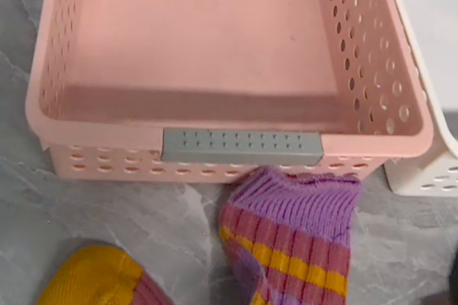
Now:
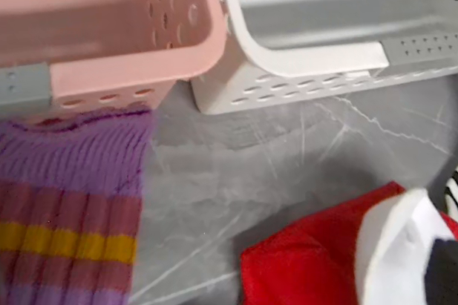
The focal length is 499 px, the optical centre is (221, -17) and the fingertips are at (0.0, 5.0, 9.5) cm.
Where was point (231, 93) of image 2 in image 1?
[424, 179]
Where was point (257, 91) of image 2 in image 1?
[445, 181]
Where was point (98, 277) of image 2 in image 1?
[322, 300]
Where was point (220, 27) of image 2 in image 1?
[428, 123]
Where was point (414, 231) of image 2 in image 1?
out of view
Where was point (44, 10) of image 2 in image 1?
[275, 96]
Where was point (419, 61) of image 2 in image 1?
out of view
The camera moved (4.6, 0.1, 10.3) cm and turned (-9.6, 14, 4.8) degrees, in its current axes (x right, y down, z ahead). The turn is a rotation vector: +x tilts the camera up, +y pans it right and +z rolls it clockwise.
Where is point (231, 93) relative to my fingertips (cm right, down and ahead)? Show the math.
In image 1: (424, 179)
Lens distortion: small
With the camera's turn undone = (424, 179) rotated by (9.6, -14, -4.8) degrees = (297, 67)
Shift in x = 297 - 231 = 66 px
Pixels from centre = 297 - 221 = 76 px
Depth = (focal length * move right - pixels from centre * move ahead) / shift = (499 * 4.6 - 76 * 10.3) / 66 = (2295.4 - 782.8) / 66 = 1512.6 / 66 = 22.9 cm
Right of the camera ≈ 0.5 cm
Down from the camera ≈ 4.8 cm
Offset = (right, down, depth) - fingertips = (0.5, 4.8, 22.9) - (0.0, 5.0, 9.5) = (0.5, -0.2, 13.4) cm
If I closed now, would that point be between the fingertips? no
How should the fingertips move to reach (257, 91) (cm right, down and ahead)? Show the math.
In image 1: (445, 181)
Lens distortion: small
With the camera's turn undone = (445, 181) rotated by (9.6, -14, -4.8) degrees = (314, 66)
Shift in x = 314 - 257 = 57 px
Pixels from centre = 314 - 221 = 93 px
Depth = (focal length * move right - pixels from centre * move ahead) / shift = (499 * 4.6 - 93 * 10.3) / 57 = (2295.4 - 957.9) / 57 = 1337.5 / 57 = 23.5 cm
Right of the camera ≈ 1.7 cm
Down from the camera ≈ 4.8 cm
Offset = (right, down, depth) - fingertips = (1.7, 4.8, 23.5) - (0.0, 5.0, 9.5) = (1.7, -0.2, 14.0) cm
If I closed now, would that point be between the fingertips? no
